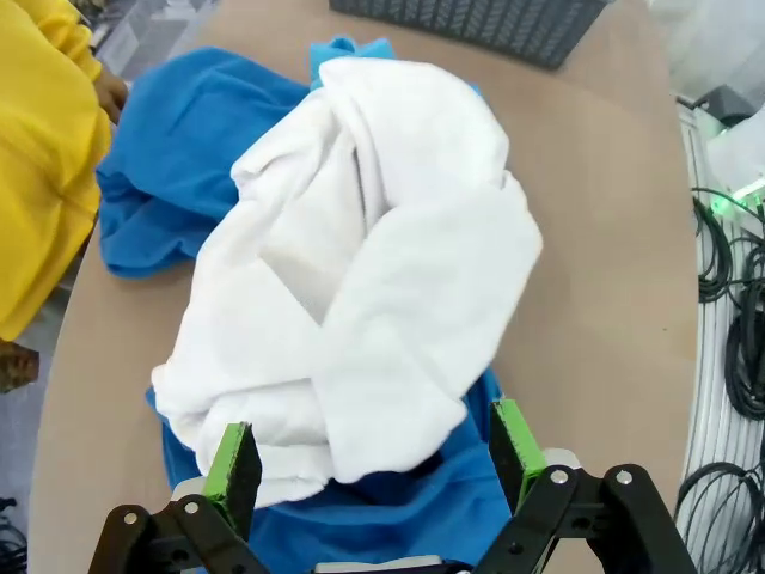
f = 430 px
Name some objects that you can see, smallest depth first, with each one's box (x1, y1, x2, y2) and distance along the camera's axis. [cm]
white cloth: [152, 57, 541, 507]; 19.2 cm
blue cloth: [163, 371, 509, 574]; 22.7 cm
blue cloth: [97, 48, 308, 279]; 25.2 cm
blue cloth: [310, 37, 396, 91]; 26.8 cm

